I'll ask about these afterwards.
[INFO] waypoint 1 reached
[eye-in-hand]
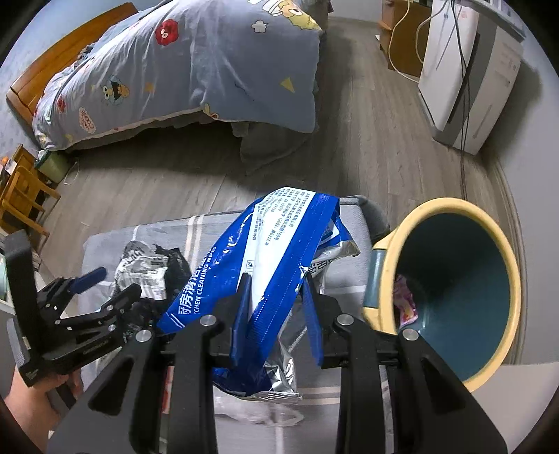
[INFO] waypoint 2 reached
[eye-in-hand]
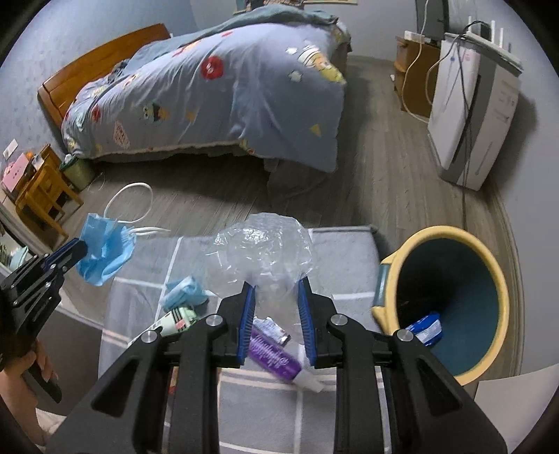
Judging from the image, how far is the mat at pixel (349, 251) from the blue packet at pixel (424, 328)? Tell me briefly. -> Roughly 0.269 meters in a straight line.
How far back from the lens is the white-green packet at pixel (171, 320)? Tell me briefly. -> Roughly 0.275 meters from the viewpoint.
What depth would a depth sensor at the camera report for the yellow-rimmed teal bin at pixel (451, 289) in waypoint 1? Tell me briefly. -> Maybe 0.314 meters.
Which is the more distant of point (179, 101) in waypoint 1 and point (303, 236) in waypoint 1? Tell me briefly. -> Farther: point (179, 101) in waypoint 1
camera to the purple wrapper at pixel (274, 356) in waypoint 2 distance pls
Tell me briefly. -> 0.233 meters.
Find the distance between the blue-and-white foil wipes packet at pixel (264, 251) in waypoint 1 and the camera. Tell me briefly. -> Estimated at 0.124 meters.
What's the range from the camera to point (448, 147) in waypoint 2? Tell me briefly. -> Close to 0.594 meters.
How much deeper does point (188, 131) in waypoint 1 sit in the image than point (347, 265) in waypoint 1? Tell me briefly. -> by 0.532 meters
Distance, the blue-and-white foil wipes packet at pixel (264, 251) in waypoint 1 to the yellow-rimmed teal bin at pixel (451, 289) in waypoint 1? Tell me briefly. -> Approximately 0.421 meters.
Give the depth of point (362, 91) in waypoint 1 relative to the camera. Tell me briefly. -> Maybe 0.763 meters.
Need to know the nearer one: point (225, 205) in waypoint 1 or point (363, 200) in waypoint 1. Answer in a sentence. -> Point (363, 200) in waypoint 1 is nearer.
